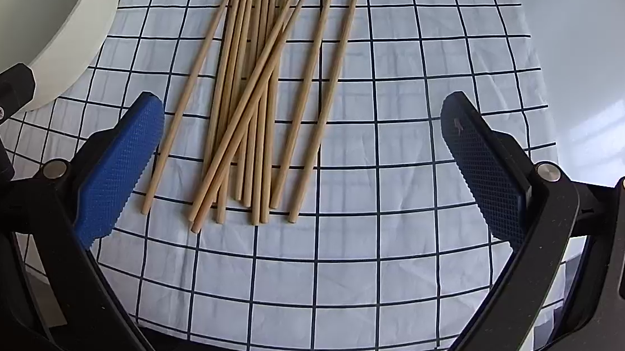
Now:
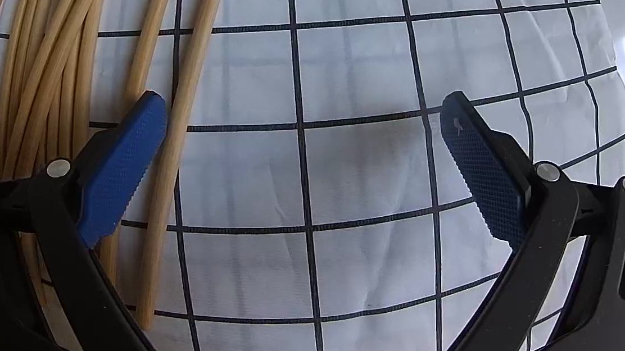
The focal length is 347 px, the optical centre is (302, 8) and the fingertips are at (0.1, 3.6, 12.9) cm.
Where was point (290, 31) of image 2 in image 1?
[372, 82]
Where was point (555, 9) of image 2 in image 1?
[506, 73]
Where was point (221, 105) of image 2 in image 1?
[342, 113]
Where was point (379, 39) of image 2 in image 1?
[412, 86]
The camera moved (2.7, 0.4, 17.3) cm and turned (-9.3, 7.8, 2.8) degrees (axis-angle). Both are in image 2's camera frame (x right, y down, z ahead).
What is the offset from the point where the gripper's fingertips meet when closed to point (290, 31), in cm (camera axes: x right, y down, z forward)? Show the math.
Match in image 1: (372, 82)
Lens distortion: too large to triangulate
Depth by eye ≈ 13.6 cm
Right of the camera = (x − centre x) × depth ÷ focal length = (290 − 302) × 13.6 ÷ 347 = -0.5 cm
Down from the camera = (y − centre y) × depth ÷ focal length = (31 − 8) × 13.6 ÷ 347 = 0.9 cm
From the fingertips = (right, down, depth) − fingertips = (-0.5, 0.9, 13.6) − (0.1, 3.6, 12.9) = (-0.6, -2.7, 0.7) cm
Is that point where the fingertips would close? no
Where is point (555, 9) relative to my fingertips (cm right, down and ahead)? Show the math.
Match in image 1: (506, 73)
Lens distortion: noticeable, but triangulation still works here
Corrected for the turn = (506, 73) rotated by (9.3, -7.8, -2.8) degrees = (446, 5)
Parallax in x = 446 − 555 = -109 px
Pixels from centre = 446 − 302 = 144 px
Depth = (focal length × move right − pixels from centre × move ahead) ÷ parallax = (347 × 2.7 − 144 × 17.3) ÷ (-109) = (936.9 − 2491.2) ÷ (-109) = -1554.3 ÷ (-109) = 14.3 cm
Right of the camera ≈ 13.0 cm
Down from the camera ≈ 0.1 cm
From the fingertips = (right, down, depth) − fingertips = (13.0, 0.1, 14.3) − (0.1, 3.6, 12.9) = (12.9, -3.5, 1.4) cm
Is that point where the fingertips would close? no
